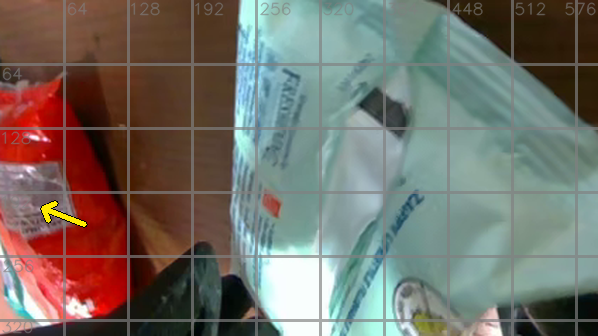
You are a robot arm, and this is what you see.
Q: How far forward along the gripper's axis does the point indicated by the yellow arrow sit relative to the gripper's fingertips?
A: ~76 millimeters
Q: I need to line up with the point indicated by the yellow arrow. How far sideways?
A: Left by 122 millimeters
